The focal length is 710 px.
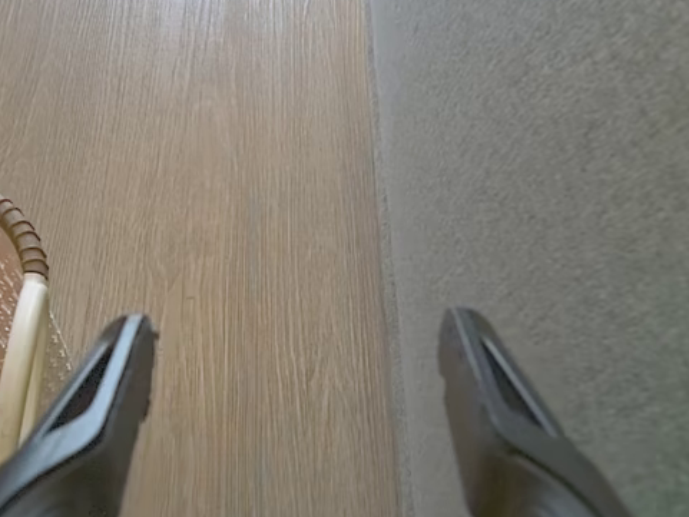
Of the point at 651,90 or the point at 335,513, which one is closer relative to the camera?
the point at 651,90

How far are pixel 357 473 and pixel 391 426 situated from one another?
0.034 meters

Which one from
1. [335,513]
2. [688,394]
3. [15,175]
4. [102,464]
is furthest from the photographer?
[15,175]

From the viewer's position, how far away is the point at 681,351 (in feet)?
0.393

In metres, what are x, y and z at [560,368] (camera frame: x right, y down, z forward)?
(0.044, 0.022, 0.150)

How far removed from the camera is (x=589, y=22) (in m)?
0.154

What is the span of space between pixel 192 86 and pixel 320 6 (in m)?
0.140

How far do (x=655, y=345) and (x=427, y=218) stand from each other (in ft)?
0.418

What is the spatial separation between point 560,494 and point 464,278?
0.422 feet

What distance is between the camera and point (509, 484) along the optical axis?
8.5cm

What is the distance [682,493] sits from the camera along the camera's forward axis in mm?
117

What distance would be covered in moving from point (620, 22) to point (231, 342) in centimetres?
34.2

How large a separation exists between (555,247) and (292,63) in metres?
0.450

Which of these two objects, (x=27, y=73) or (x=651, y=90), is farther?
(x=27, y=73)

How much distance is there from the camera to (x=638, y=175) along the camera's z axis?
134mm

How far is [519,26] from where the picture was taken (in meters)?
0.181

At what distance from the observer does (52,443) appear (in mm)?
83

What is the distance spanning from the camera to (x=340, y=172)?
20.34 inches

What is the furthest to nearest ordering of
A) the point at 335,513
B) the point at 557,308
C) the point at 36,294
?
the point at 335,513 → the point at 36,294 → the point at 557,308

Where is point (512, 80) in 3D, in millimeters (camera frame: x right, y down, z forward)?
(42, -45, 183)

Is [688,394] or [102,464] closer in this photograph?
[102,464]

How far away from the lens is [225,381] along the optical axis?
0.433m

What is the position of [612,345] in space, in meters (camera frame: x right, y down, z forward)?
(0.048, 0.016, 0.135)
